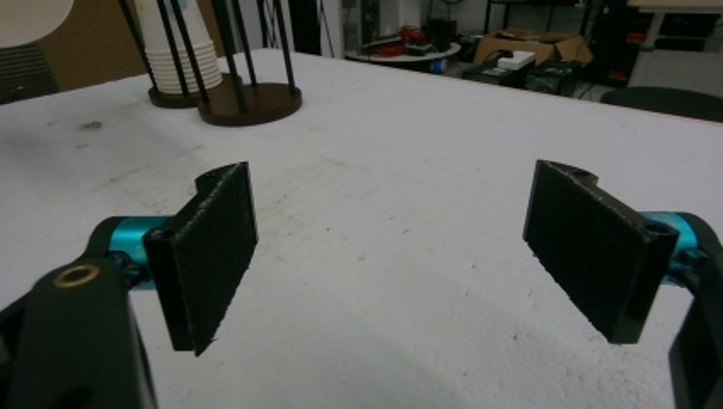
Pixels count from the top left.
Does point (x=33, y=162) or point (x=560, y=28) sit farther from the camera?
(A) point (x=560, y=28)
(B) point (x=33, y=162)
(A) point (x=560, y=28)
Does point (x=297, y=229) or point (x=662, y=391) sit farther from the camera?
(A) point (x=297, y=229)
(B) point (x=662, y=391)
(A) point (x=297, y=229)
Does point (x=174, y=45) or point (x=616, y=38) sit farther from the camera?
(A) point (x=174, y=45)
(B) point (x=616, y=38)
(B) point (x=616, y=38)
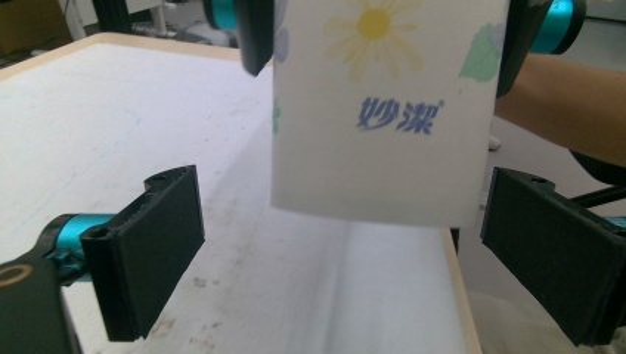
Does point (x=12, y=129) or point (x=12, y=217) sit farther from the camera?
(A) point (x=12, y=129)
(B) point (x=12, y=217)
(A) point (x=12, y=129)
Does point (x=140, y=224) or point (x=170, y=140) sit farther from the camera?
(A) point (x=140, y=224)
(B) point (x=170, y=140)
(B) point (x=170, y=140)
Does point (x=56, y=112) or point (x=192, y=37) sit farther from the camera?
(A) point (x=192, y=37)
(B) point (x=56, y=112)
(A) point (x=192, y=37)
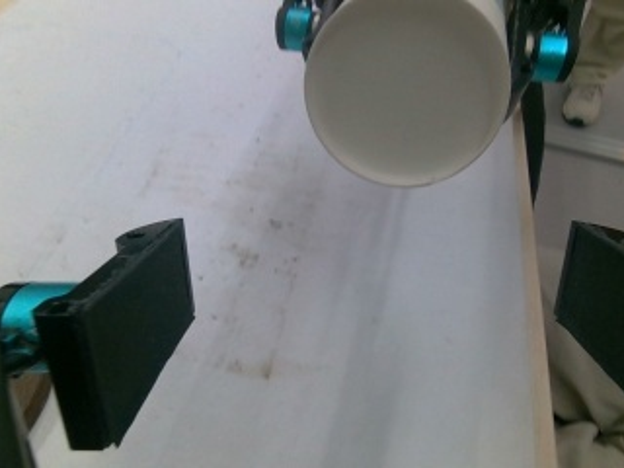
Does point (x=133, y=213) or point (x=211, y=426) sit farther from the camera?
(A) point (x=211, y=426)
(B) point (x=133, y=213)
(B) point (x=133, y=213)
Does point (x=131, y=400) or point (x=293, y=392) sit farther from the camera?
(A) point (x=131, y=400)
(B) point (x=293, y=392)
(B) point (x=293, y=392)
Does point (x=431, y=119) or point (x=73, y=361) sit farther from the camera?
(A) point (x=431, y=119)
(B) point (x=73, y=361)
(A) point (x=431, y=119)
